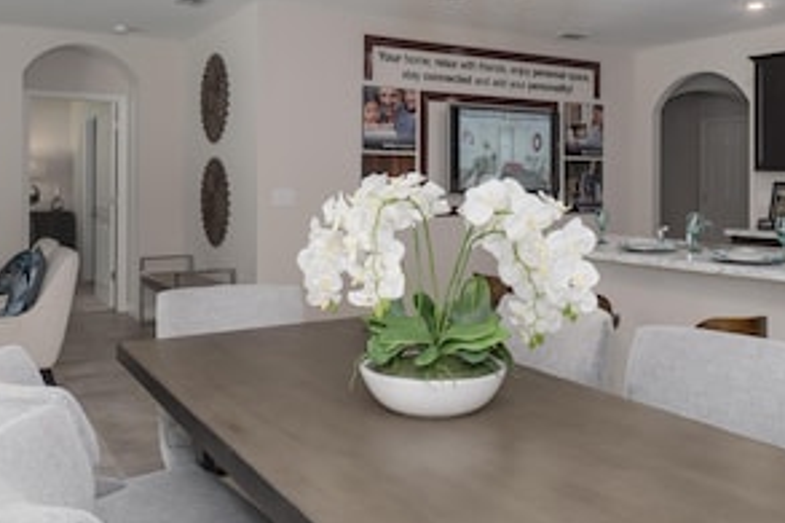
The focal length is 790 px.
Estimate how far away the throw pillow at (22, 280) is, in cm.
436.1
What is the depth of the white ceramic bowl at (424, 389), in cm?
155.8
